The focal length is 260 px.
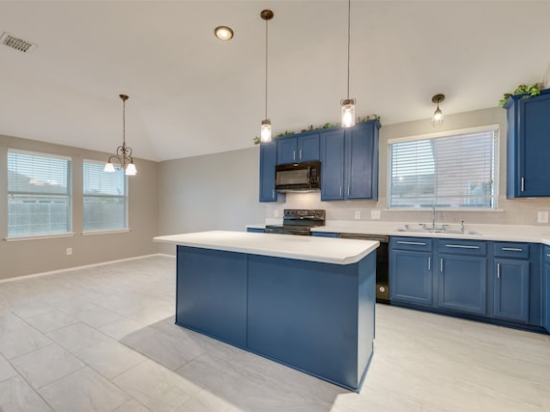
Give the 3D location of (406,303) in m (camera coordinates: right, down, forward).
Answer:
(1.60, 1.19, 3.17)

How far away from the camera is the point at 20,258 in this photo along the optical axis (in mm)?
4160

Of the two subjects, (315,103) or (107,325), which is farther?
(315,103)

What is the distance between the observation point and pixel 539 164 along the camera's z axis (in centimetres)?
278

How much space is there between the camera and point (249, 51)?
2.92 meters

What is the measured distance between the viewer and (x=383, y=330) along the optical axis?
2.60 metres

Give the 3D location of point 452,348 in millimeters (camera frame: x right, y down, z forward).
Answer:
(1547, 1246, 2274)

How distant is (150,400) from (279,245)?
4.28 feet

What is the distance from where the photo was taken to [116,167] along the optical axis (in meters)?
5.54

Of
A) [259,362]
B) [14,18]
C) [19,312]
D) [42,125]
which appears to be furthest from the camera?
[42,125]

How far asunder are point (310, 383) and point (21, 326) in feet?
9.56

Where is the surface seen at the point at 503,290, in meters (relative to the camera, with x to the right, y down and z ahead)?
(2.34, 0.87, 2.69)

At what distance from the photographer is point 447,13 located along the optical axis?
2.38 m

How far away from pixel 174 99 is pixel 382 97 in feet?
10.3

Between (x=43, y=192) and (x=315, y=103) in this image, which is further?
(x=43, y=192)

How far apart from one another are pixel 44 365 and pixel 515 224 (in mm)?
4856

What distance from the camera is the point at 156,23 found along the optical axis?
2487mm

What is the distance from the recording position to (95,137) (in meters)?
4.85

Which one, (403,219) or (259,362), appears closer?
(259,362)

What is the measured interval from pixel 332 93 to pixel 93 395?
3.88m

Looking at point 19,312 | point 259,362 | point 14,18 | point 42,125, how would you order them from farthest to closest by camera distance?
1. point 42,125
2. point 19,312
3. point 14,18
4. point 259,362

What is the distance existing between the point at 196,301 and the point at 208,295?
188mm

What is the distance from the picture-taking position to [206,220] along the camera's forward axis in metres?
5.64
